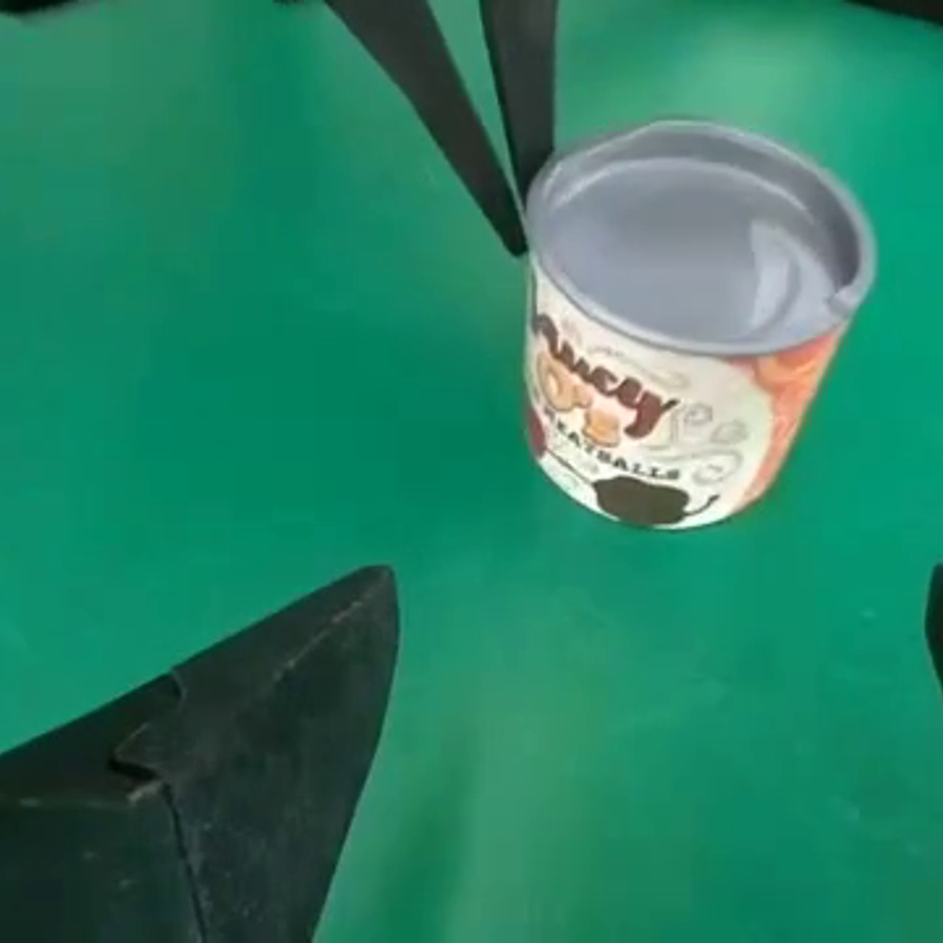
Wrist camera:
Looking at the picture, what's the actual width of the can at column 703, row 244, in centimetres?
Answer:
about 5.7cm
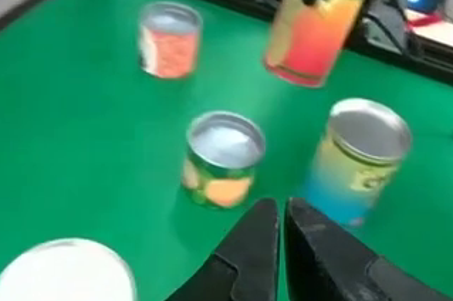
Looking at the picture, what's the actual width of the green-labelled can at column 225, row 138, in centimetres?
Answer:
about 5.5cm
